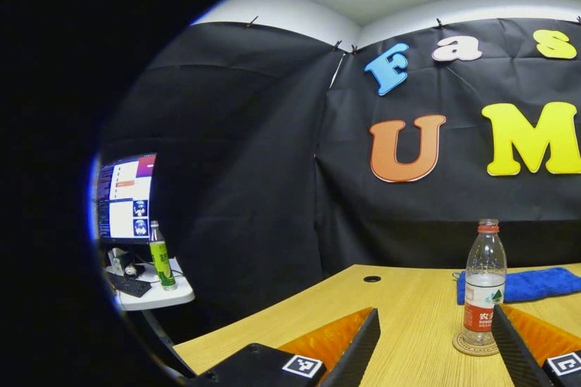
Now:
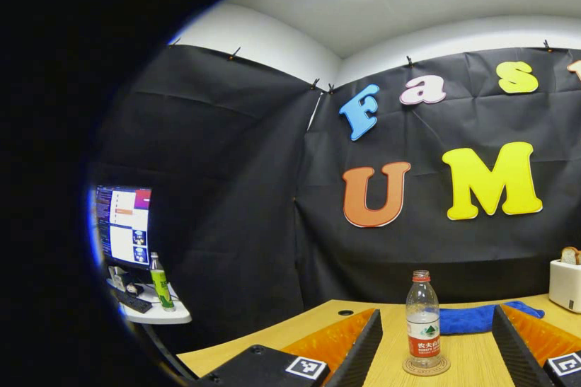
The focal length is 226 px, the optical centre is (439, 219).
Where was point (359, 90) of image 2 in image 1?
[386, 49]
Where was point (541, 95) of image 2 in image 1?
[580, 62]
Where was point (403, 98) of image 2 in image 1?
[435, 55]
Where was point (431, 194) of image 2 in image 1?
[469, 148]
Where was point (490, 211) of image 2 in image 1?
[533, 169]
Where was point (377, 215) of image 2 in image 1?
[409, 169]
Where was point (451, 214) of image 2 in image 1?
[491, 169]
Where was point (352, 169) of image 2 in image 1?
[381, 122]
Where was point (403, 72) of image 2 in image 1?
[433, 33]
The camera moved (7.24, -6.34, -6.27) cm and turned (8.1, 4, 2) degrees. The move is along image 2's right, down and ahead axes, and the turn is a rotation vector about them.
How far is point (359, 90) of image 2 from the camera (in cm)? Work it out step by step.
Match in image 1: (386, 49)
Lens distortion: too large to triangulate
Depth: about 104.5 cm
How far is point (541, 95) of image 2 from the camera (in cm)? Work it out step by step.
Match in image 1: (580, 62)
Lens distortion: too large to triangulate
Depth: about 78.0 cm
